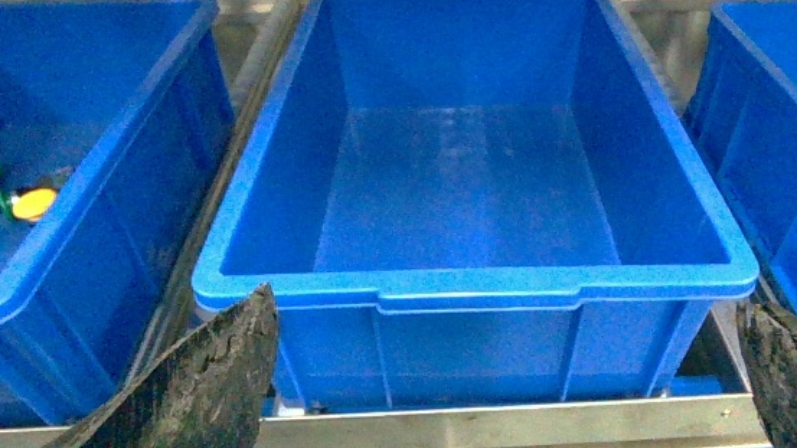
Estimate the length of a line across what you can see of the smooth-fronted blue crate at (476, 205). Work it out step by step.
Real span ≈ 35.0 cm
Edge pixels: (223, 205), (712, 183)
Span in the image = √((712 − 223)² + (205 − 183)²) = 489 px
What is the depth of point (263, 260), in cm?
43.1
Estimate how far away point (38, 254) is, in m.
0.368
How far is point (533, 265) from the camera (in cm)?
58.7
